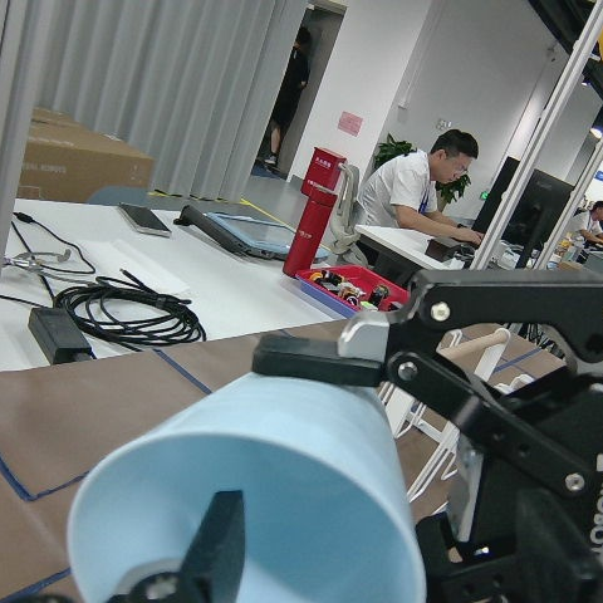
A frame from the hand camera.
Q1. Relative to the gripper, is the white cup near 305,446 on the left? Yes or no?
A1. yes

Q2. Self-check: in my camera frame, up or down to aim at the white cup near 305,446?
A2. up

